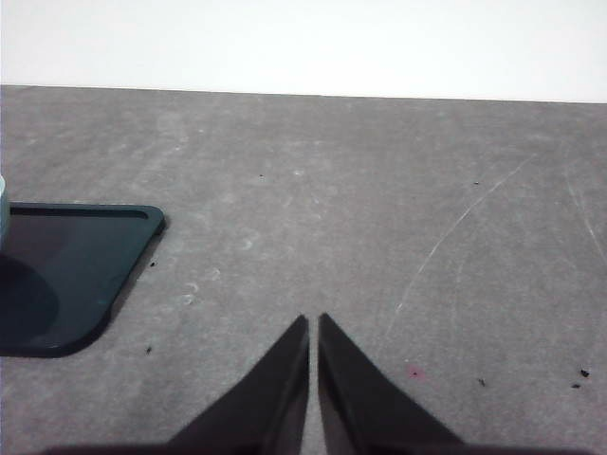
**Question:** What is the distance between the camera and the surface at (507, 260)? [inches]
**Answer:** About 13.1 in from the camera.

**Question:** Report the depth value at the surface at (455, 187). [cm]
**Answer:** The surface at (455, 187) sits about 43.0 cm away.

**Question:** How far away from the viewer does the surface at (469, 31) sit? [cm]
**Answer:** Maybe 60.7 cm.

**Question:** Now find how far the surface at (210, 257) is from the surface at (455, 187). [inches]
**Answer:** About 9.9 in apart.

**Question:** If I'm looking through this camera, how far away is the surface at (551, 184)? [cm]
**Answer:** Approximately 43.7 cm.

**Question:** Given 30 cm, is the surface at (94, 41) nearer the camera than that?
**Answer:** no

